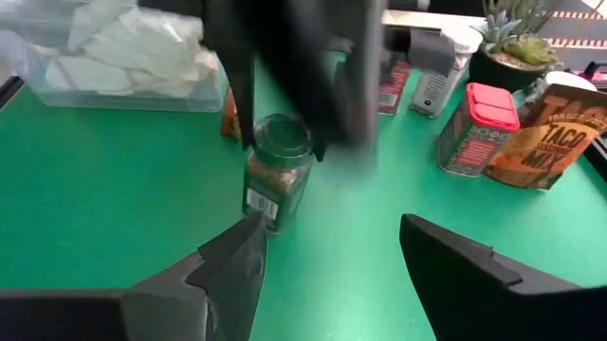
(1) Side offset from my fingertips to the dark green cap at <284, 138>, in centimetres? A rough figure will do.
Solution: left: 3 cm
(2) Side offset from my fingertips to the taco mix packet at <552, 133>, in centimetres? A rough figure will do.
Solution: right: 23 cm
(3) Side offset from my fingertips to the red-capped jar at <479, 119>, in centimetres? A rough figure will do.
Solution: right: 16 cm
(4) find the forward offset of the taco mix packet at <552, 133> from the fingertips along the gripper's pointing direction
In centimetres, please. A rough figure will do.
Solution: 20 cm
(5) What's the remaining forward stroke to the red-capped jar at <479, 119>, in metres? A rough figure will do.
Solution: 0.21 m
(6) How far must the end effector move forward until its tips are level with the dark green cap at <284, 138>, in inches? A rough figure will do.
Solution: 5 in
